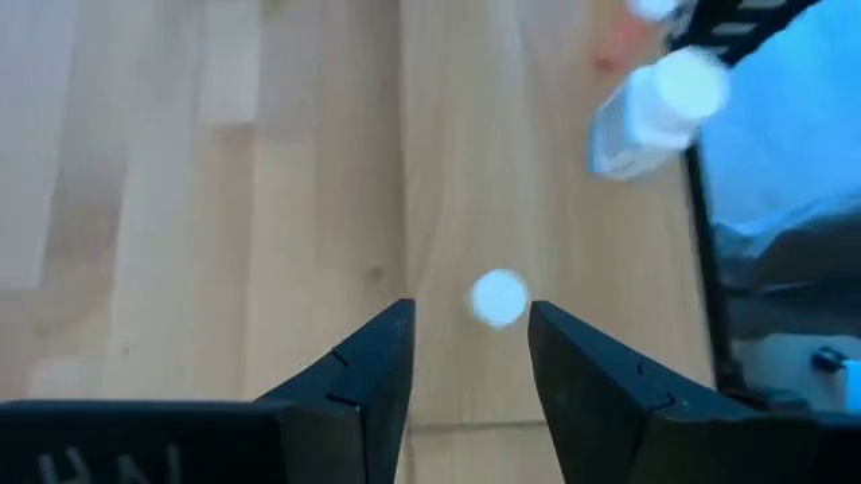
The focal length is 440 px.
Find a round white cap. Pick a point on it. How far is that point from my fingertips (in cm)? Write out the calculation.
Where the fingertips would meet: at (474, 321), depth ≈ 11.0 cm
Round white cap: at (499, 296), depth ≈ 22.7 cm
Ahead = object depth - fingertip depth = 22.7 - 11.0 = 11.7 cm
Right of the fingertips ≈ 2.4 cm
Down from the fingertips ≈ 0.8 cm
Total distance = sqrt(ahead^2 + right^2 + down^2) = sqrt(11.7^2 + 2.4^2 + 0.8^2) = 12.0 cm
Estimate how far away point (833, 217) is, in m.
0.746
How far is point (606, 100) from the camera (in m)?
0.320
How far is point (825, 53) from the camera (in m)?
1.405
